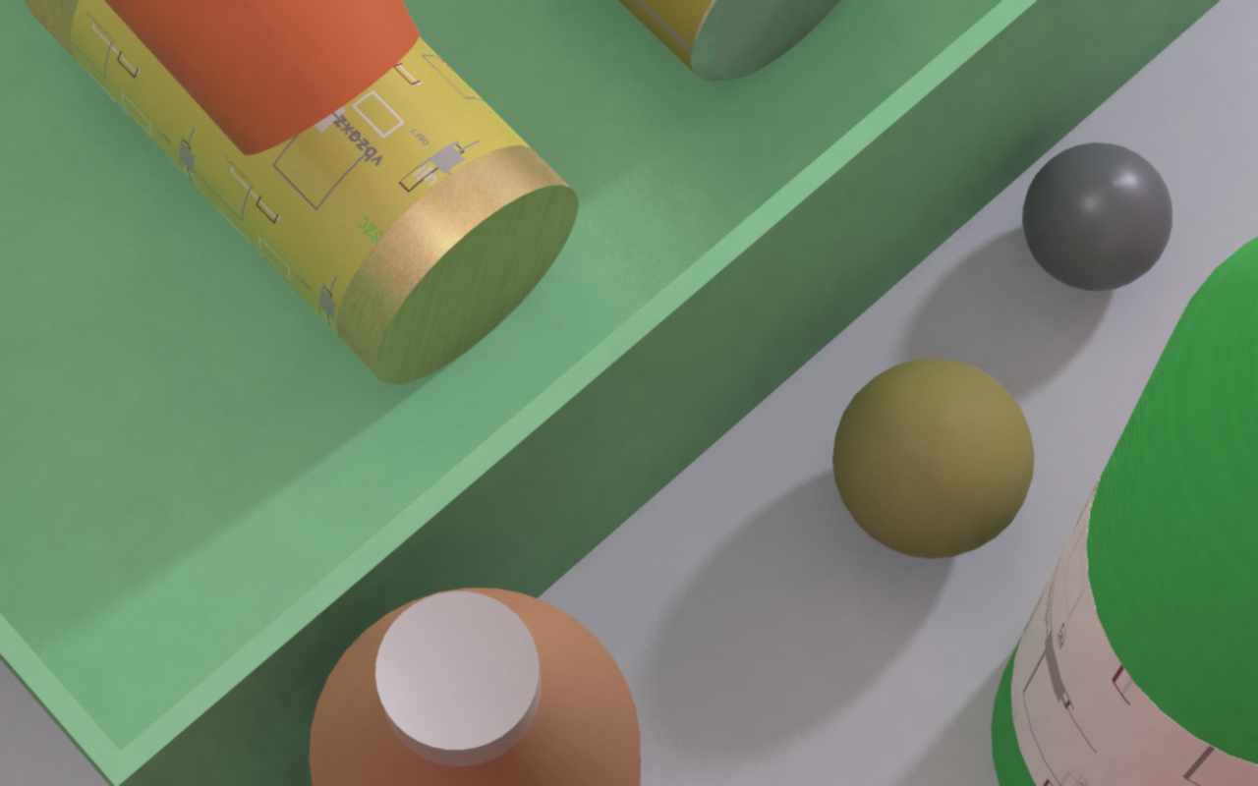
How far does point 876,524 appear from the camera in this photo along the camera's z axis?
0.68 meters

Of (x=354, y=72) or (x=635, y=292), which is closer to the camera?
(x=354, y=72)

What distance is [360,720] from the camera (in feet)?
1.73

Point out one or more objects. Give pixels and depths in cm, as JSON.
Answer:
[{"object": "bottle", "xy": [476, 700], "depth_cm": 49.1}]

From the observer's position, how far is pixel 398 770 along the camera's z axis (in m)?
0.52

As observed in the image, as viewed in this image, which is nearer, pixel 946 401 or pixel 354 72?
pixel 354 72

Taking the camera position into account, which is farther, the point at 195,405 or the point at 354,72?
the point at 195,405

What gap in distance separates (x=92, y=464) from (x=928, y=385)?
222 millimetres

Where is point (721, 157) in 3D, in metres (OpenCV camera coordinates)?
(0.026, -0.065, 0.746)

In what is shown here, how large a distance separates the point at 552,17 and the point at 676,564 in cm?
16.5

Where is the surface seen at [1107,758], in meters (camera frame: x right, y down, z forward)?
(0.104, 0.079, 0.583)

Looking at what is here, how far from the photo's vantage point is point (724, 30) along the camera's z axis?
0.70m

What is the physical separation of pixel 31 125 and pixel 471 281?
148 millimetres

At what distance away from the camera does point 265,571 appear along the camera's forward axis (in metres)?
0.70

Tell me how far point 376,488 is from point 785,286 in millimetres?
129

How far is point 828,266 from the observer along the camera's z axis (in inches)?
26.41

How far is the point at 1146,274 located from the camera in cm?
73.7

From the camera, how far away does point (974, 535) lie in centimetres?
67.6
